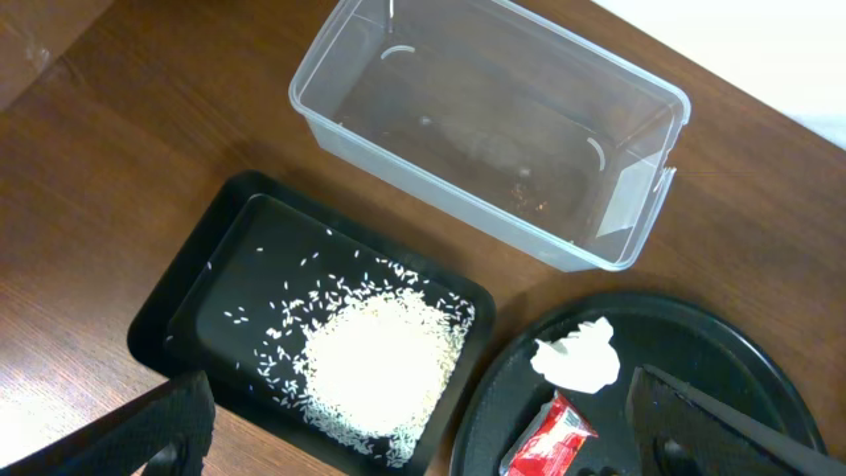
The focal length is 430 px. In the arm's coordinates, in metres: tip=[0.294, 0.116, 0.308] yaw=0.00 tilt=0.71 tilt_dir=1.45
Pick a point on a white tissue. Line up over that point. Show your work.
White tissue: at (576, 362)
Going straight down, the gripper lands at: (389, 357)
Error right in the picture ≈ 0.165 m
Error up in the picture ≈ -0.004 m
Picture right, in the arm's axes = (cos(yaw), sin(yaw)) = (cos(0.00), sin(0.00)) = (1.000, 0.000)
Picture up, in the arm's axes = (-sin(yaw), cos(yaw)) = (0.000, 1.000)
Move = error right * picture right + error up * picture up = 0.165 * (1.000, 0.000) + (-0.004) * (0.000, 1.000) = (0.165, -0.004) m
Target = tip + move = (0.294, 0.116) + (0.165, -0.004) = (0.459, 0.112) m
Length of the move = sqrt(0.165^2 + (-0.004)^2) = 0.165 m
Lined up to begin with (within 0.02 m)? 0.165 >= 0.02, so no
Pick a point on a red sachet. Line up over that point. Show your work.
Red sachet: at (542, 454)
Going straight down, the gripper lands at: (389, 357)
Error right in the picture ≈ 0.139 m
Error up in the picture ≈ -0.084 m
Picture right, in the arm's axes = (cos(yaw), sin(yaw)) = (cos(0.00), sin(0.00)) = (1.000, 0.000)
Picture up, in the arm's axes = (-sin(yaw), cos(yaw)) = (0.000, 1.000)
Move = error right * picture right + error up * picture up = 0.139 * (1.000, 0.000) + (-0.084) * (0.000, 1.000) = (0.139, -0.084) m
Target = tip + move = (0.294, 0.116) + (0.139, -0.084) = (0.433, 0.032) m
Length of the move = sqrt(0.139^2 + (-0.084)^2) = 0.162 m
Lined up to begin with (within 0.02 m)? 0.162 >= 0.02, so no
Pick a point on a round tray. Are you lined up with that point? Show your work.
Round tray: at (670, 336)
Going straight down, the gripper lands at: (389, 357)
Error right in the picture ≈ 0.283 m
Error up in the picture ≈ 0.020 m
Picture right, in the arm's axes = (cos(yaw), sin(yaw)) = (cos(0.00), sin(0.00)) = (1.000, 0.000)
Picture up, in the arm's axes = (-sin(yaw), cos(yaw)) = (0.000, 1.000)
Move = error right * picture right + error up * picture up = 0.283 * (1.000, 0.000) + 0.020 * (0.000, 1.000) = (0.283, 0.020) m
Target = tip + move = (0.294, 0.116) + (0.283, 0.020) = (0.577, 0.136) m
Length of the move = sqrt(0.283^2 + 0.020^2) = 0.284 m
Lined up (within 0.02 m)? 0.284 >= 0.02, so no
